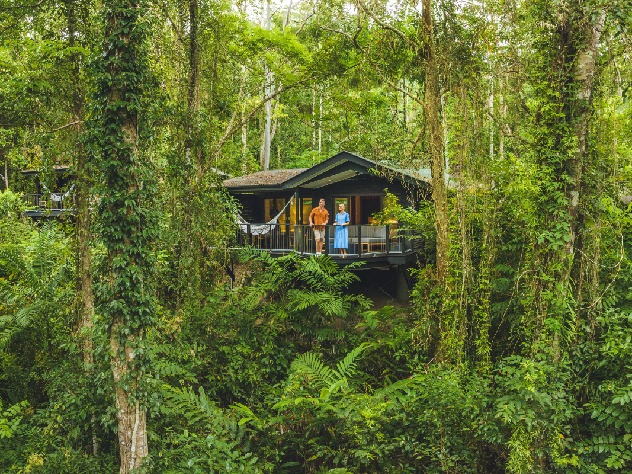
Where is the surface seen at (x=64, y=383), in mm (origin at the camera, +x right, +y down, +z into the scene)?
(-4030, 2339, 6220)

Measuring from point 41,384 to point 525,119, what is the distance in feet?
39.3

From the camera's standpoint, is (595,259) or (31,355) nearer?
(595,259)

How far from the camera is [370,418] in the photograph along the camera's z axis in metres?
5.37

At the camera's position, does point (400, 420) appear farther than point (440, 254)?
No

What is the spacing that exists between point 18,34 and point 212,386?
7567mm

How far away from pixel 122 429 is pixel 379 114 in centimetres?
1084

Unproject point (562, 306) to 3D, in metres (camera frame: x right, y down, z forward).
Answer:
(3.21, 0.91, 4.96)

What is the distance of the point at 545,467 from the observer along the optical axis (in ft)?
17.2

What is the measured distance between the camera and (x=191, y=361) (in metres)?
6.94

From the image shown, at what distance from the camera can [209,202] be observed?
8.28 meters

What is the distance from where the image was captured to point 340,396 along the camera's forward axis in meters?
6.10

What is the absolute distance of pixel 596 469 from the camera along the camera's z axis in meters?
4.79

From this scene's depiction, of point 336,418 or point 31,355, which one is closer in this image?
point 336,418

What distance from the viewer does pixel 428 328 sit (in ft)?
22.6

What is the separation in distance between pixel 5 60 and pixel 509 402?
392 inches

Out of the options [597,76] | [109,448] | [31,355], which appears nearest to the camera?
[597,76]

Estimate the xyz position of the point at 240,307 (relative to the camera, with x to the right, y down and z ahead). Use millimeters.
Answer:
(-1610, 1494, 8204)

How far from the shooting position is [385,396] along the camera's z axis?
628 centimetres

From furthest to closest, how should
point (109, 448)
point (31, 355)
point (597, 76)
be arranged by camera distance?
point (31, 355) → point (109, 448) → point (597, 76)

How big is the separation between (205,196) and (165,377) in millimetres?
3626

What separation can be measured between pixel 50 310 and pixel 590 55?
9.57 m

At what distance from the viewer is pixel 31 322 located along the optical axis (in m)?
7.29
